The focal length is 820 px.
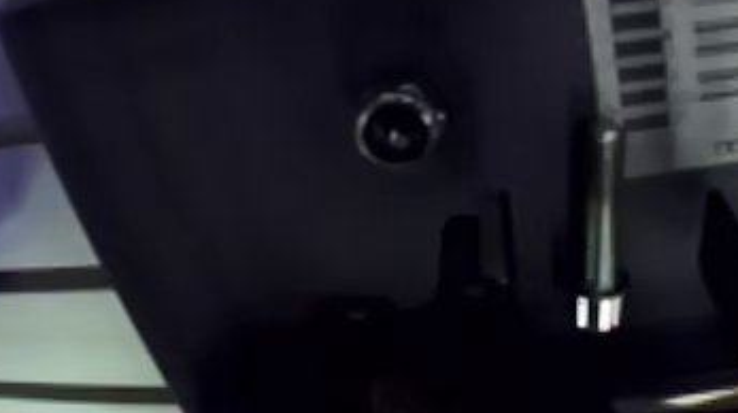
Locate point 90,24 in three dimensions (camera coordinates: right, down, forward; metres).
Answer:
(-0.063, -0.039, 0.171)

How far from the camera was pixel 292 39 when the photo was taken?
17.2 cm

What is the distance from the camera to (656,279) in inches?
7.67

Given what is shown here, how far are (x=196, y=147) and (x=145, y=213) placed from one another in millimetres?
21

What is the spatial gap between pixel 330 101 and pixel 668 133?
7.5 centimetres

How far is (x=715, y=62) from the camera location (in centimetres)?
16.0

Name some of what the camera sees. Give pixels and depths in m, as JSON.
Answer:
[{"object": "black tray", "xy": [207, 222], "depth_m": 0.202}, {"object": "pale label", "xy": [685, 62], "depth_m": 0.161}]

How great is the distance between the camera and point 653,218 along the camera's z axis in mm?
184

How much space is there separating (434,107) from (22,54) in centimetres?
8.8

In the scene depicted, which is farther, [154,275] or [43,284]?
[43,284]

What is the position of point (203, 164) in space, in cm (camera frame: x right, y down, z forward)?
(-4.0, -1.0, 19.3)

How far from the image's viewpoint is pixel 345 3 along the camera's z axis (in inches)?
6.52

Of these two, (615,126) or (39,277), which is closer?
(615,126)

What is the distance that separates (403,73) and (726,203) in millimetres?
74

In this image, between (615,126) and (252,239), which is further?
(252,239)

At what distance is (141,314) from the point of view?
0.642 ft

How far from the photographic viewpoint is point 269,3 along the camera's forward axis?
0.17 metres

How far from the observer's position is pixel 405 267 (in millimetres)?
202
